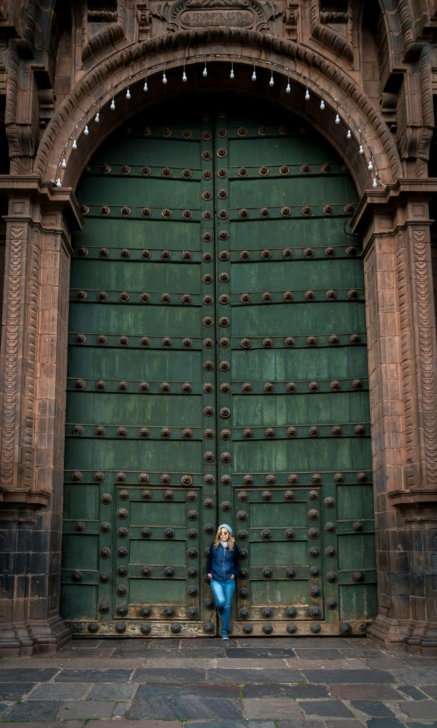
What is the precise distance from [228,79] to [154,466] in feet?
17.1

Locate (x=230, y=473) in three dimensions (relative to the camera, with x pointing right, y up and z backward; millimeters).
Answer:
(152, -1376, -8633)

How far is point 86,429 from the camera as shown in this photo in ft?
28.3

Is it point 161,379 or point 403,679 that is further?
point 161,379

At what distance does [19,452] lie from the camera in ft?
25.2

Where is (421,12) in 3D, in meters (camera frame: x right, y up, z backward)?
(2.45, 4.25, -8.32)

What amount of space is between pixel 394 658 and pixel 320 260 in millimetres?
4871

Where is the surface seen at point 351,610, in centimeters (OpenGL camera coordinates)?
(159, -295, -824)

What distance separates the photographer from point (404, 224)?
27.2ft

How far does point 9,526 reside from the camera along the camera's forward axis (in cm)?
743

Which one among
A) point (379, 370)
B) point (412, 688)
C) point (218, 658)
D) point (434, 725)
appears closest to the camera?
point (434, 725)

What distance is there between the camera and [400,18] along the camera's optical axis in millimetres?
8477

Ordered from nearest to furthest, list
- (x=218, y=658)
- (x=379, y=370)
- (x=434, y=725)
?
(x=434, y=725) → (x=218, y=658) → (x=379, y=370)

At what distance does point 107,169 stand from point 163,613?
5.80 m

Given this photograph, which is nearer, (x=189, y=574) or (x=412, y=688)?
(x=412, y=688)

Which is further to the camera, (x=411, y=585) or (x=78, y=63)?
(x=78, y=63)

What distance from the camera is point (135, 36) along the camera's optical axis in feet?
29.3

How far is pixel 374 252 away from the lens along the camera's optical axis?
28.1 ft

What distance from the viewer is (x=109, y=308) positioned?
353 inches

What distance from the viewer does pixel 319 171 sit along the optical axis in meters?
9.37

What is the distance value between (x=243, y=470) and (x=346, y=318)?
2389 millimetres

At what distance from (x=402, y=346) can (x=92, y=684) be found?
501 centimetres

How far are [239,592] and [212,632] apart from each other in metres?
0.56
